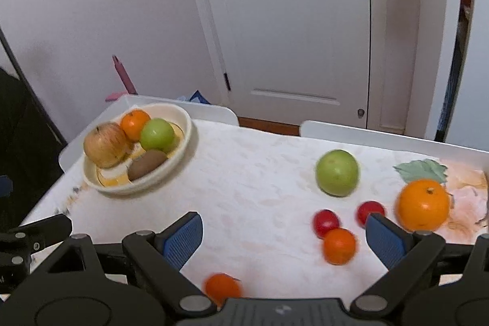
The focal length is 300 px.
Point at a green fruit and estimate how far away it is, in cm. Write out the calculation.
Pixel: (337, 168)
Edge pixels: (337, 149), (337, 196)
Apparent size = 196 - 149 = 47 px
Real size: about 5.3 cm
Depth = focal length * real size / apparent size = 300 * 5.3 / 47 = 33.8 cm
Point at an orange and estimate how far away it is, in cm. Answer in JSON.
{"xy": [424, 200], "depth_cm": 27.8}
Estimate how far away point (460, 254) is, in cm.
8.1
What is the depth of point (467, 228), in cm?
28.6
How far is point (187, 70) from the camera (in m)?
1.374
